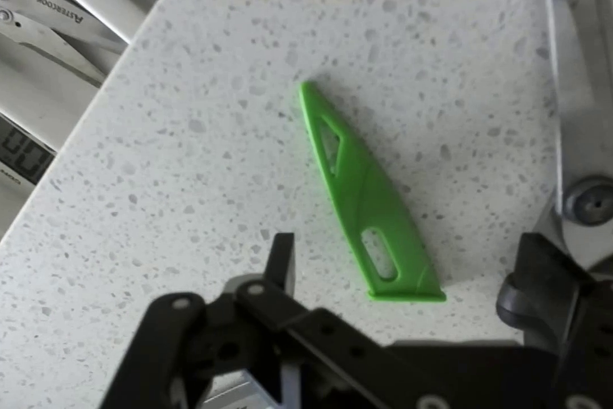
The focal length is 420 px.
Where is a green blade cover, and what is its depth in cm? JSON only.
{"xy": [370, 196], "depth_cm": 15.4}
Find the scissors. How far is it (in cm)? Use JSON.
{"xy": [592, 136], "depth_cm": 13.7}
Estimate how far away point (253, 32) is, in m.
0.132
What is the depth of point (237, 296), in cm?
11.3
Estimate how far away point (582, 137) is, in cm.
13.8
